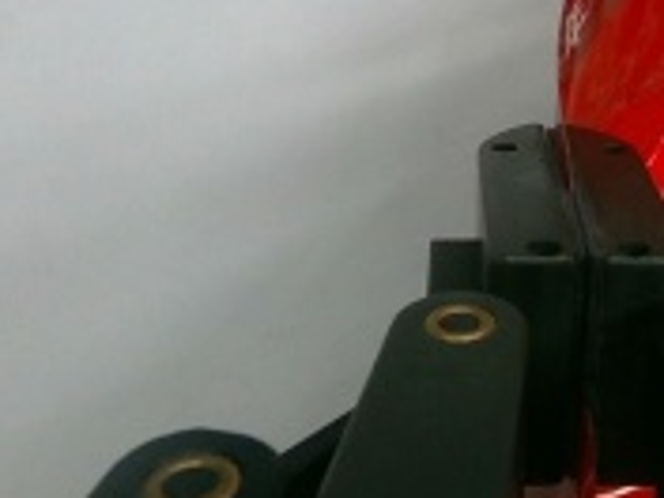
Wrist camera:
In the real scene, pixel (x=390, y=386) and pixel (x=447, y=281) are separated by 2.5 centimeters, point to point.
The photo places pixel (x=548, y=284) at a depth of 8.1 centimeters.
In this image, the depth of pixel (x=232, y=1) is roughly 13.7 centimeters.
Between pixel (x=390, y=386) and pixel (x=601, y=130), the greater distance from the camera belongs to pixel (x=601, y=130).
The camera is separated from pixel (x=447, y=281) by 9.2 centimeters.
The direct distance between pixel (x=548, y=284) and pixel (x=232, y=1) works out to 8.1 centimeters.
